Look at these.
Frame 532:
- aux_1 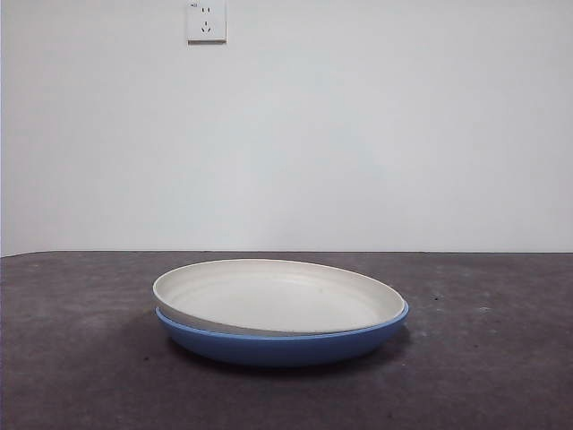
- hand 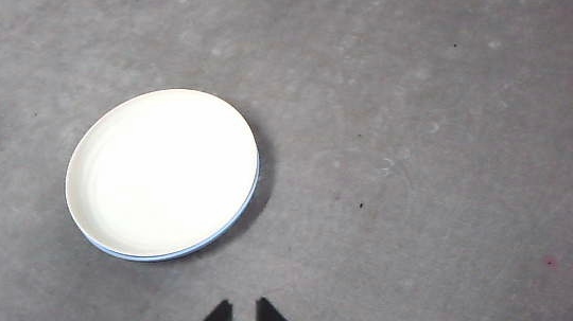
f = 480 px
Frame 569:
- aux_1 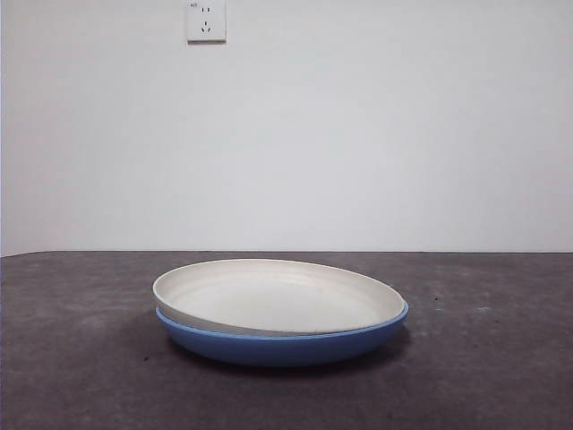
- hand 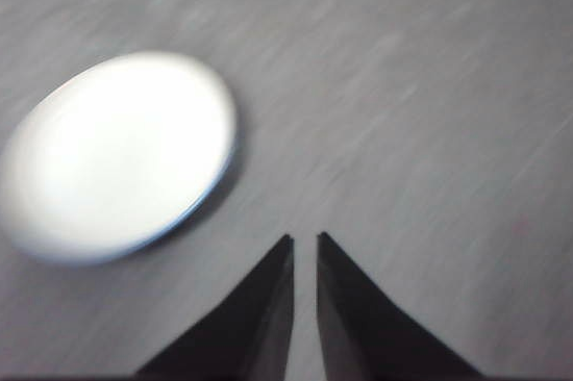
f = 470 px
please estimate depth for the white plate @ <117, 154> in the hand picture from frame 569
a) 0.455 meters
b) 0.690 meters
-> a
